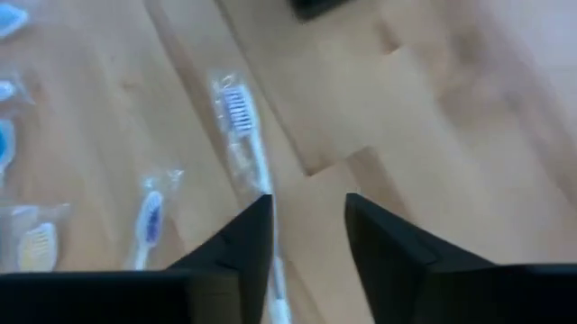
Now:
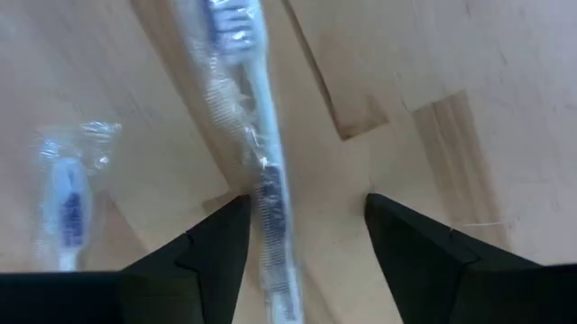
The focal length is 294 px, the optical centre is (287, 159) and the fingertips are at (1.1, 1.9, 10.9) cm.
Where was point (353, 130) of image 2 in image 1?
[314, 170]
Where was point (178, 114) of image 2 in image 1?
[213, 161]
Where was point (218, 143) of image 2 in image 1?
[234, 179]
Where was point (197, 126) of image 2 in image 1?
[224, 168]
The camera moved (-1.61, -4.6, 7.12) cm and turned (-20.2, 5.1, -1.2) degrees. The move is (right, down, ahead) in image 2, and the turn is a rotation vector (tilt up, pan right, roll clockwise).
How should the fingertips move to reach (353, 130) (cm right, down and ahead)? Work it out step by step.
Match in image 1: (314, 170)
Lens distortion: small
Without the rotation = (314, 170) rotated by (20.2, -5.1, 1.2) degrees = (289, 64)
Disparity in y = 64 - 130 = -66 px
Pixels from centre = 64 - 159 = -95 px
Depth = (focal length * move down - pixels from centre * move ahead) / disparity = (294 * (-4.6) - (-95) * 7.12) / (-66) = (-1352.4 - (-676.4)) / (-66) = -676 / (-66) = 10.2 cm
Right of the camera = (x - centre x) * depth / focal length = (353 - 287) * 10.2 / 294 = 2.3 cm
Down from the camera = (y - centre y) * depth / focal length = (130 - 159) * 10.2 / 294 = -1.0 cm
Offset = (right, down, depth) - fingertips = (2.3, -1.0, 10.2) - (1.1, 1.9, 10.9) = (1.2, -2.9, -0.7) cm
Between the fingers? no
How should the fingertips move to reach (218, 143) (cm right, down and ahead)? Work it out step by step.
Match in image 1: (234, 179)
Lens distortion: small
Without the rotation = (234, 179) rotated by (20.2, -5.1, 1.2) degrees = (204, 71)
Disparity in y = 71 - 143 = -72 px
Pixels from centre = 71 - 159 = -88 px
Depth = (focal length * move down - pixels from centre * move ahead) / disparity = (294 * (-4.6) - (-88) * 7.12) / (-72) = (-1352.4 - (-626.56)) / (-72) = -725.84 / (-72) = 10.1 cm
Right of the camera = (x - centre x) * depth / focal length = (218 - 287) * 10.1 / 294 = -2.4 cm
Down from the camera = (y - centre y) * depth / focal length = (143 - 159) * 10.1 / 294 = -0.5 cm
Offset = (right, down, depth) - fingertips = (-2.4, -0.5, 10.1) - (1.1, 1.9, 10.9) = (-3.5, -2.4, -0.8) cm
Between the fingers? no
